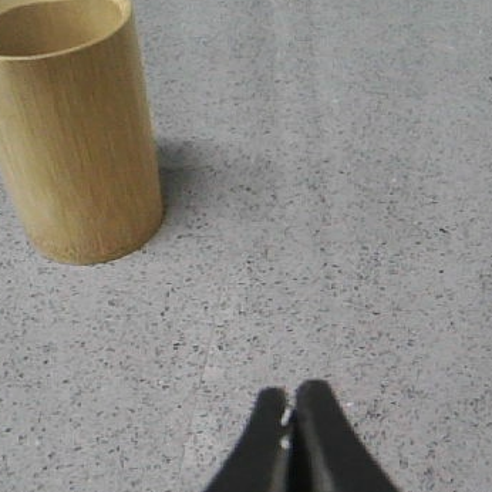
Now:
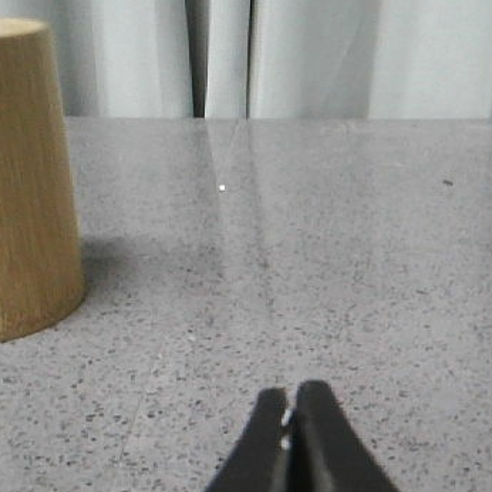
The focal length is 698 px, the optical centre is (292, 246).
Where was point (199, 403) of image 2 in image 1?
[256, 338]
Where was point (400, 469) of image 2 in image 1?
[398, 414]
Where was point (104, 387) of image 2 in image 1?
[184, 317]
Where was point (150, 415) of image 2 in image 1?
[219, 347]
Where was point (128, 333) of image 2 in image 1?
[200, 261]
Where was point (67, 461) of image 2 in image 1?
[162, 385]
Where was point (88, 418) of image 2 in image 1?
[175, 346]
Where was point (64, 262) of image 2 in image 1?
[147, 198]
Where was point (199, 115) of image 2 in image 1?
out of view
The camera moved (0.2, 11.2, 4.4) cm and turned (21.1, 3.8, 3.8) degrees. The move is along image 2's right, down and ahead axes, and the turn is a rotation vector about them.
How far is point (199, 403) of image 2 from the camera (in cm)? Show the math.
Match in image 1: (256, 338)
Lens distortion: small
Without the rotation = (256, 338) rotated by (-21.1, -3.8, -3.8) degrees = (218, 632)
Disparity in y = 632 − 403 = 229 px
Pixels from centre = 632 − 246 = 386 px
Depth = (focal length × move down − pixels from centre × move ahead) ÷ disparity = (698 × 11.2 − 386 × 4.4) ÷ 229 = (7817.6 − 1698.4) ÷ 229 = 6119.2 ÷ 229 = 26.7 cm
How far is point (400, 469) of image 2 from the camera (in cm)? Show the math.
Match in image 1: (398, 414)
Lens distortion: small
Without the rotation = (398, 414) rotated by (-21.1, -3.8, -3.8) degrees = (387, 717)
Disparity in y = 717 − 469 = 248 px
Pixels from centre = 717 − 246 = 471 px
Depth = (focal length × move down − pixels from centre × move ahead) ÷ disparity = (698 × 11.2 − 471 × 4.4) ÷ 248 = (7817.6 − 2072.4) ÷ 248 = 5745.2 ÷ 248 = 23.2 cm
